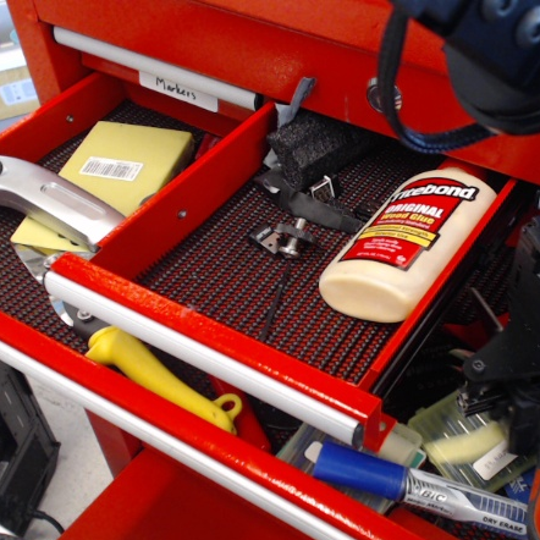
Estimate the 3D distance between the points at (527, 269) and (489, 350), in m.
0.037
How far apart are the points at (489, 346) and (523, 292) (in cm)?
2.7
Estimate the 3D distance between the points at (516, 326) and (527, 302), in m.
0.013
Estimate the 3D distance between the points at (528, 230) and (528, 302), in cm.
3.3
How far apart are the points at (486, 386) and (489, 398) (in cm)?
0.6
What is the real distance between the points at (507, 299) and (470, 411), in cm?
5.2
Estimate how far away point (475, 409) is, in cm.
31.8
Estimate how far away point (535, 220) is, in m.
0.303
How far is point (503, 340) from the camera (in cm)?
31.5
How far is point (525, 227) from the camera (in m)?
0.304
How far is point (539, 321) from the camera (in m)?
0.307
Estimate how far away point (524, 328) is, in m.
0.320
